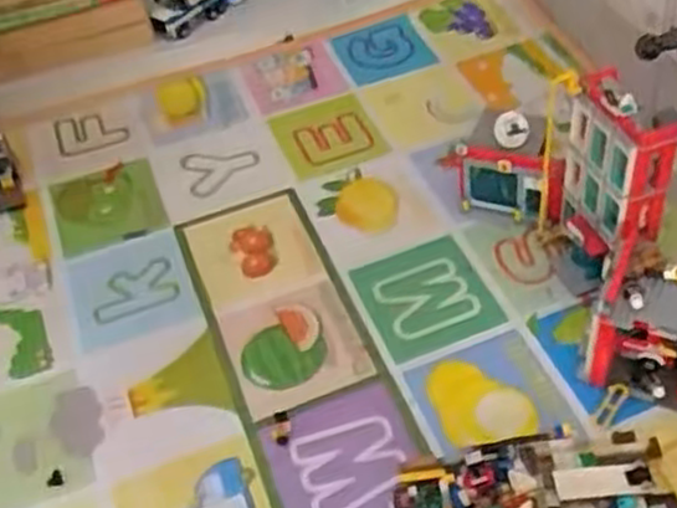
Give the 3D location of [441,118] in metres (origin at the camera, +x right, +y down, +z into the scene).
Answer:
(0.158, -0.206, 1.331)

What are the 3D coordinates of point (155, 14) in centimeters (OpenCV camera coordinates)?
(-28.6, -38.2, 142.5)

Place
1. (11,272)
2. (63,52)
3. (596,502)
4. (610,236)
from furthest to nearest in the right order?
(63,52)
(11,272)
(610,236)
(596,502)

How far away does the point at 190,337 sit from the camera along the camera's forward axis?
110.4 centimetres

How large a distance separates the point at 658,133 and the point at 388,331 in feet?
1.278

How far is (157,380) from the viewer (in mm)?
1061

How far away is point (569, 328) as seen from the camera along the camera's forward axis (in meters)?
1.015

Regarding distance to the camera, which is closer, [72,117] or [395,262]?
[395,262]

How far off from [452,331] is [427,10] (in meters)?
0.642

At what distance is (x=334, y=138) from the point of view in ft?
4.355

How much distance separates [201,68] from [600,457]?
0.907 metres

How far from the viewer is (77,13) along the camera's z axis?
4.590ft

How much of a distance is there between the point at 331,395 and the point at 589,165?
38.8cm

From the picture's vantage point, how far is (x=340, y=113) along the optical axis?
1.353m

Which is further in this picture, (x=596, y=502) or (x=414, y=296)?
(x=414, y=296)

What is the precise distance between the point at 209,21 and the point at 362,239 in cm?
52.6

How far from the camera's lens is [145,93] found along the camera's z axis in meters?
1.450

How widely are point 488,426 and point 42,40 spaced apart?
36.36 inches

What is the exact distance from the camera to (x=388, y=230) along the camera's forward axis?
1.168 metres

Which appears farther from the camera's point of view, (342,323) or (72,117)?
(72,117)

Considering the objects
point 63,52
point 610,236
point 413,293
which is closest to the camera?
point 610,236

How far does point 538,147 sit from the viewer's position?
108.0cm

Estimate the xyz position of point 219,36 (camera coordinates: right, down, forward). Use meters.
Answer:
(-0.192, -0.357, 1.464)
